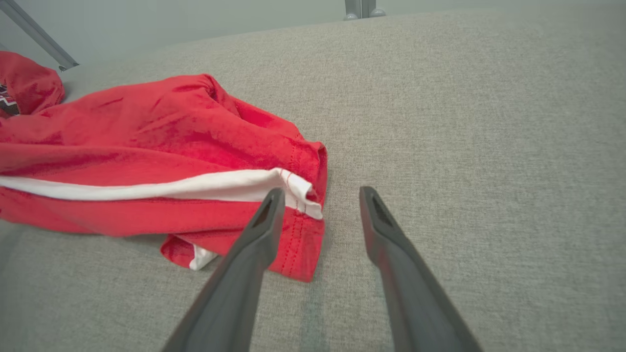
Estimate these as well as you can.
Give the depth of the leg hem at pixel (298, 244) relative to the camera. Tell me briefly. About 6 in.
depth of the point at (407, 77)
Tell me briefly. 8 in, roughly.
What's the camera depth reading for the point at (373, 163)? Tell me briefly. Approximately 7 in.
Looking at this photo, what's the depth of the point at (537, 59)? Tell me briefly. Close to 8 in.
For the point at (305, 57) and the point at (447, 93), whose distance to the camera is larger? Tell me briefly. The point at (305, 57), by depth.
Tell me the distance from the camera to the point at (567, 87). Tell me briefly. 7 in from the camera.
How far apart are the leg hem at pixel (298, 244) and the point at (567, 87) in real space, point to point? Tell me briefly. Close to 9 in.
